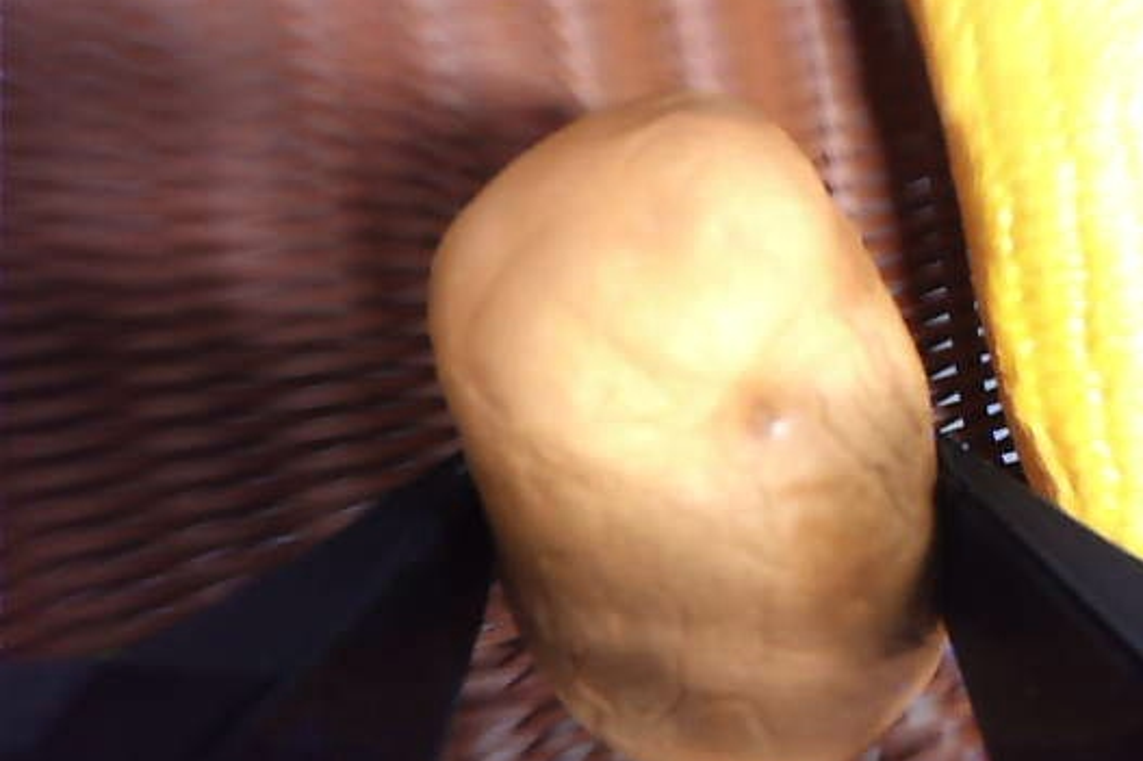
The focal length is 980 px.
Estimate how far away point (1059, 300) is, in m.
0.169
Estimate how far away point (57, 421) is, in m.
0.149
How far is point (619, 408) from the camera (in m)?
0.092
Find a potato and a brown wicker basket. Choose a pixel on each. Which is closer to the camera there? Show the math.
Potato: pixel (682, 373), depth ≈ 9.2 cm
Brown wicker basket: pixel (276, 59), depth ≈ 17.1 cm
Comparison: 9.2 < 17.1
Closer to the camera: potato
